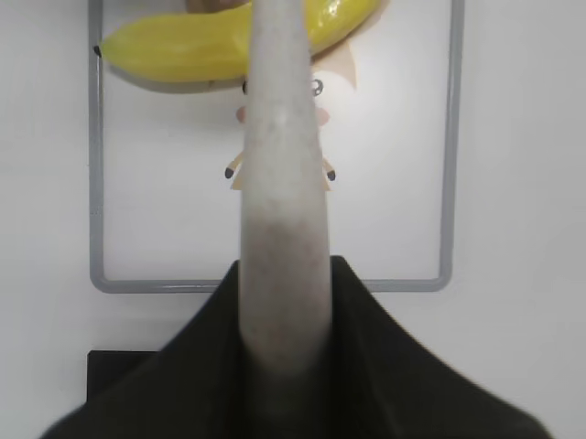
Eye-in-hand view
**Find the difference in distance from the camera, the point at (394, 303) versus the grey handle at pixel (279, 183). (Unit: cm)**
19.2

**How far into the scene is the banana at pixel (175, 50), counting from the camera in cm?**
23.5

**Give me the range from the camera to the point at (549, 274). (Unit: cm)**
28.3

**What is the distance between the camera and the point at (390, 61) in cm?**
27.0

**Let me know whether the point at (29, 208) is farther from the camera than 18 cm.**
yes

